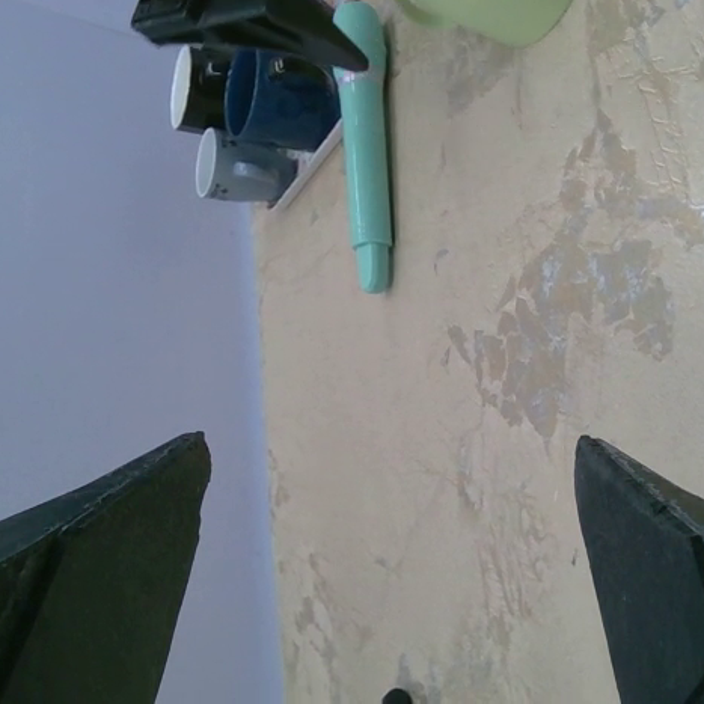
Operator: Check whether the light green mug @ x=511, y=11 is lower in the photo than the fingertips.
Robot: no
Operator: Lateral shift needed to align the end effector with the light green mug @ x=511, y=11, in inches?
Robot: right by 2 inches
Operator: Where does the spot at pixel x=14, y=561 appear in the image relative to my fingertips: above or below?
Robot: below
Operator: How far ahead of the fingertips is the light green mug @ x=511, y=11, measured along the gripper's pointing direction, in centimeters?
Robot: 30 centimeters
